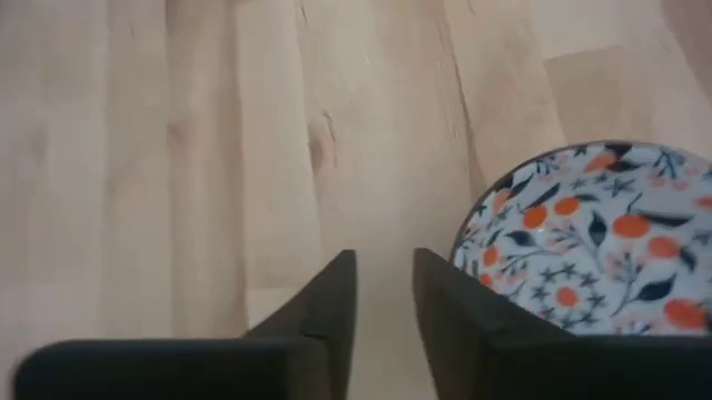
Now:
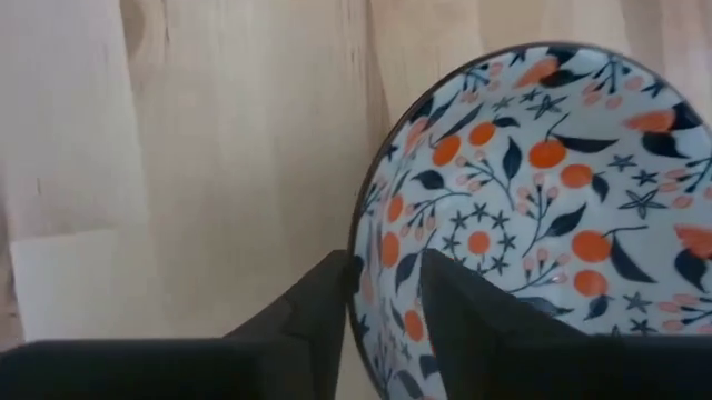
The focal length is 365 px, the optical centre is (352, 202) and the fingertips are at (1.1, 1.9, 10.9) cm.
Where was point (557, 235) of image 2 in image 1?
[648, 300]
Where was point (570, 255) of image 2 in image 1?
[662, 320]
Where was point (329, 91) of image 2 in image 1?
[442, 181]
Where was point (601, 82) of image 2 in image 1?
[661, 170]
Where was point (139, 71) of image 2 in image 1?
[320, 181]
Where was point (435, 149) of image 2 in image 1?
[524, 215]
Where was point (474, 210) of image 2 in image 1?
[563, 268]
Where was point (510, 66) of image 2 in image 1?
[574, 157]
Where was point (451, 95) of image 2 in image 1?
[527, 175]
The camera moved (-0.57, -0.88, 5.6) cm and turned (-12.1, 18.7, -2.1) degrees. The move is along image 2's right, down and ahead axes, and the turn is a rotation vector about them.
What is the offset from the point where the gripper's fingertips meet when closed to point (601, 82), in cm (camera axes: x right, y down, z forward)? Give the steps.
Same point in image 1: (661, 170)
Lens distortion: small
Without the rotation = (661, 170) rotated by (12.1, -18.7, 2.1) degrees = (505, 110)
Shift in x = 505 - 601 = -96 px
Pixels from centre = 505 - 352 = 153 px
Depth = (focal length × move right - pixels from centre × move ahead) / shift = (365 × (-0.57) - 153 × 5.6) / (-96) = (-208.05 - 856.8) / (-96) = -1064.85 / (-96) = 11.1 cm
Right of the camera = (x - centre x) × depth / focal length = (601 - 352) × 11.1 / 365 = 7.6 cm
Down from the camera = (y - centre y) × depth / focal length = (82 - 202) × 11.1 / 365 = -3.6 cm
Offset = (right, down, depth) - fingertips = (7.6, -3.6, 11.1) - (1.1, 1.9, 10.9) = (6.5, -5.5, 0.2) cm
Between the fingers? no
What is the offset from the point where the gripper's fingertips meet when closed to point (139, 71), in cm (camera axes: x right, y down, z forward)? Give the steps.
Same point in image 1: (320, 181)
Lens distortion: small
Without the rotation = (320, 181) rotated by (12.1, -18.7, 2.1) degrees = (190, 91)
Shift in x = 190 - 139 = 51 px
Pixels from centre = 190 - 352 = -162 px
Depth = (focal length × move right - pixels from centre × move ahead) / shift = (365 × (-0.57) - (-162) × 5.6) / 51 = (-208.05 - (-907.2)) / 51 = 699.15 / 51 = 13.7 cm
Right of the camera = (x - centre x) × depth / focal length = (139 - 352) × 13.7 / 365 = -8.0 cm
Down from the camera = (y - centre y) × depth / focal length = (71 - 202) × 13.7 / 365 = -4.9 cm
Offset = (right, down, depth) - fingertips = (-8.0, -4.9, 13.7) - (1.1, 1.9, 10.9) = (-9.1, -6.8, 2.8) cm
Between the fingers? no
